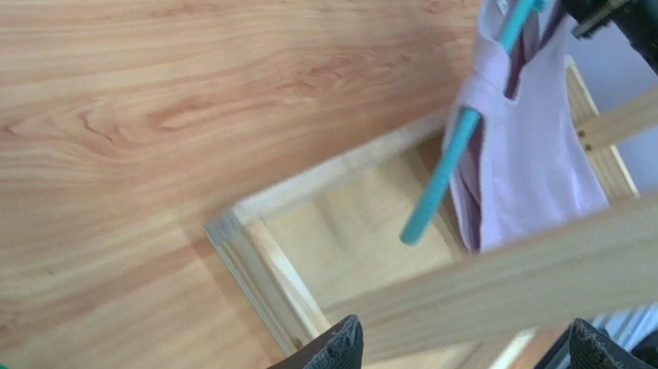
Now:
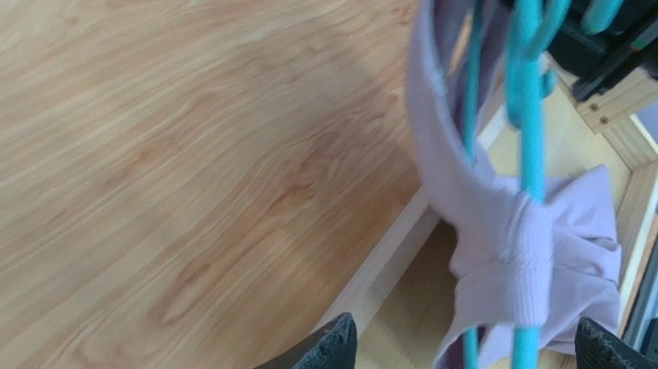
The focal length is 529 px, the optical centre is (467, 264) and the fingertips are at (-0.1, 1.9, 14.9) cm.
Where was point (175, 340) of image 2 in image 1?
[167, 143]
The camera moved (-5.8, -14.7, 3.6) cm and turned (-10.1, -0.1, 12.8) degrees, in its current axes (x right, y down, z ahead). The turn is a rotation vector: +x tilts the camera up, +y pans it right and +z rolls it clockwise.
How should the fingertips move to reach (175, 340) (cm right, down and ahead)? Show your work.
Match in image 1: (167, 143)
Lens distortion: small
With the camera's turn undone = (167, 143) rotated by (10.1, 0.1, -12.8) degrees = (124, 115)
Disparity in y = 115 - 340 = -225 px
Pixels from centre = 115 - 264 = -149 px
Depth = (focal length · move down - pixels from centre · move ahead) / disparity = (529 · (-14.7) - (-149) · 3.6) / (-225) = (-7776.3 - (-536.4)) / (-225) = -7239.9 / (-225) = 32.2 cm
Right of the camera = (x - centre x) · depth / focal length = (175 - 467) · 32.2 / 529 = -17.8 cm
Down from the camera = (y - centre y) · depth / focal length = (340 - 264) · 32.2 / 529 = 4.6 cm
Offset = (right, down, depth) - fingertips = (-17.8, 4.6, 32.2) - (-0.1, 1.9, 14.9) = (-17.7, 2.7, 17.3) cm
Between the fingers? no
